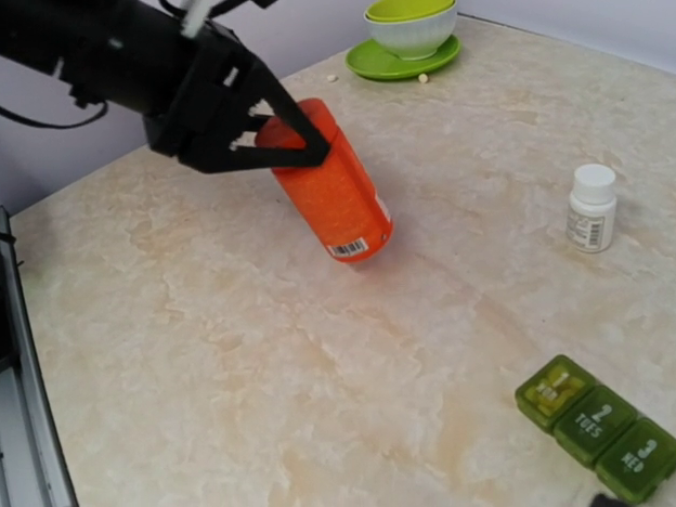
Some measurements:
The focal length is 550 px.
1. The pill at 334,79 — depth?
0.706 m
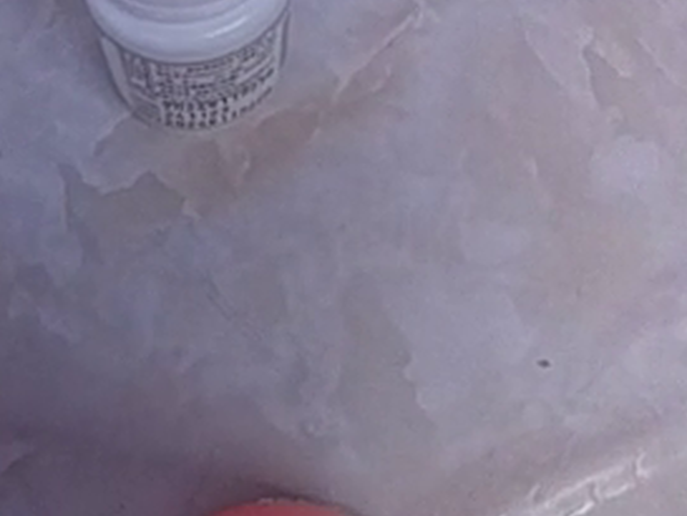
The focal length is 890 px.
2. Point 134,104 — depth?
0.160 m
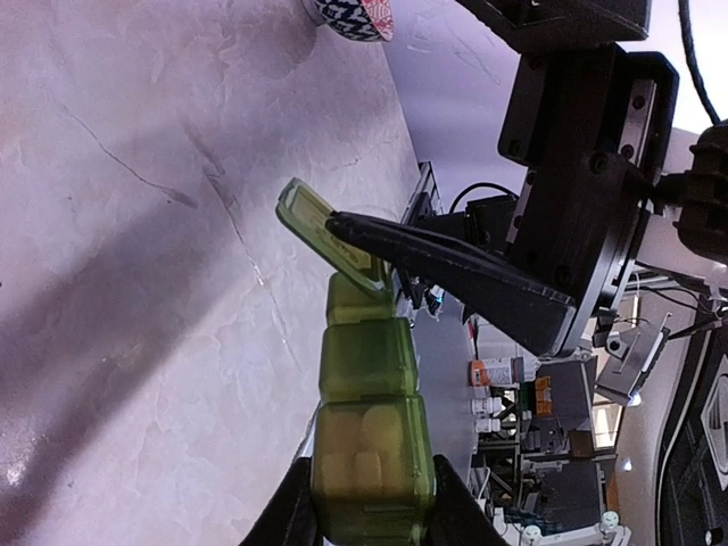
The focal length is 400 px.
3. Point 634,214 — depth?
0.112 m
